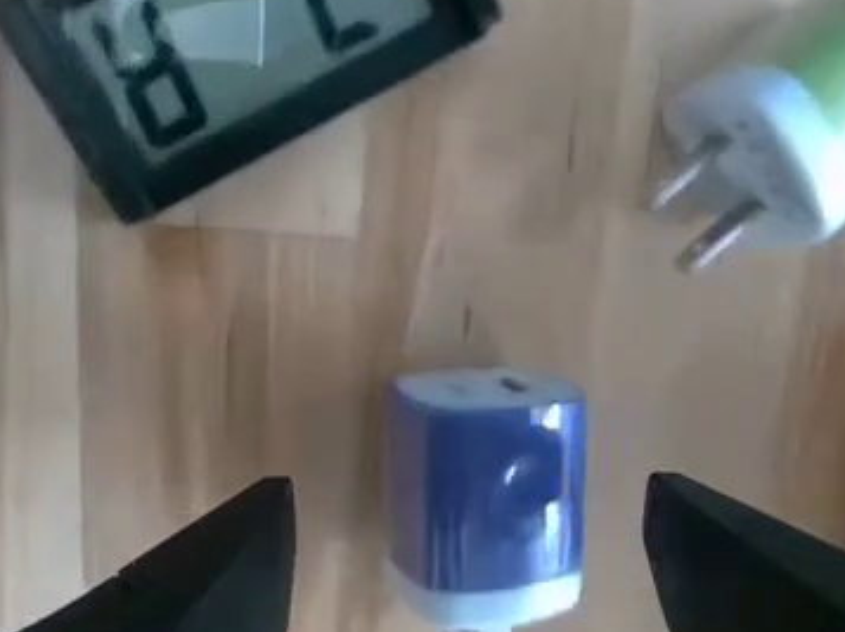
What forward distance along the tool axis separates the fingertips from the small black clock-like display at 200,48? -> Estimated 0.018 m.
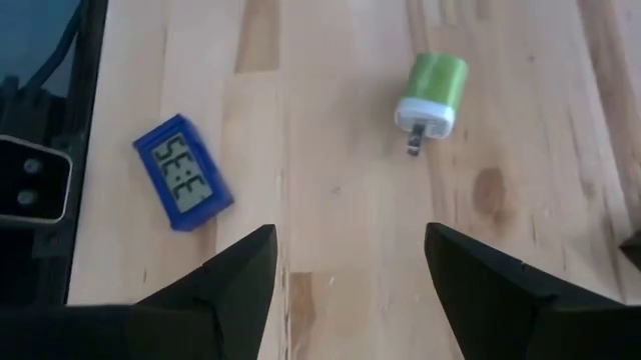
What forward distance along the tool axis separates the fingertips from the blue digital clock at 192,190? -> Estimated 0.076 m.
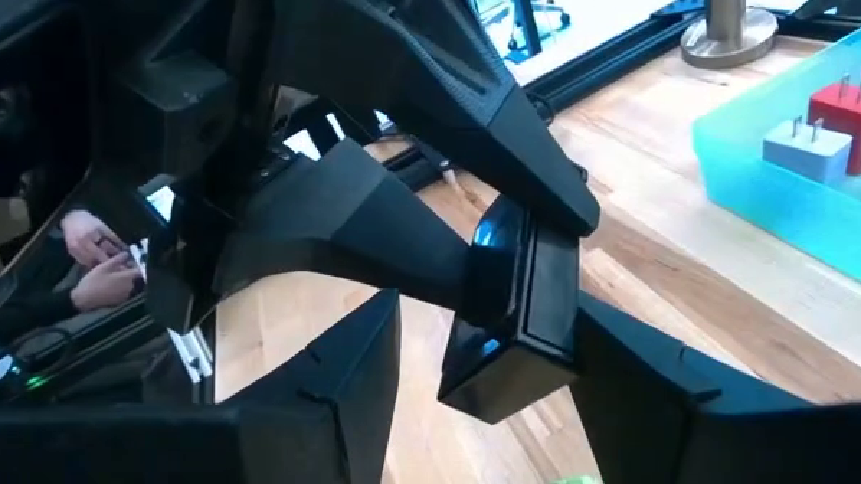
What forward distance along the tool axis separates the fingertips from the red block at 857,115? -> Estimated 0.243 m.
